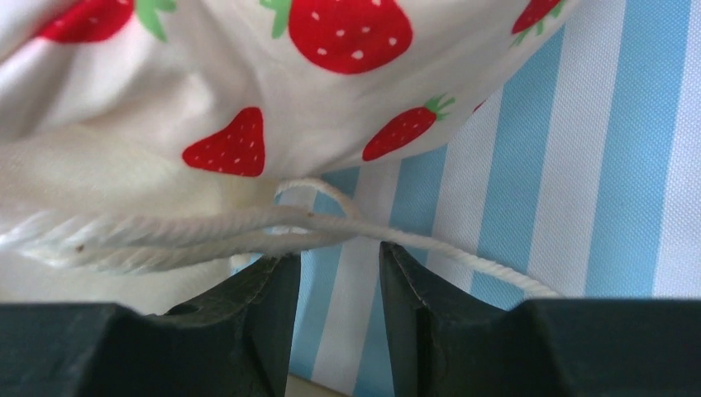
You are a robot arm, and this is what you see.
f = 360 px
Where along the depth axis is point (579, 25), counting from the camera? Answer: 14.4 centimetres
Please tell me the depth of point (412, 215) as seen from the camera. Answer: 15.7 centimetres
What's the depth of point (85, 232) in this frame? Answer: 6.1 centimetres
For the log: distance between point (219, 229) and point (552, 145)? Answer: 12.9 centimetres
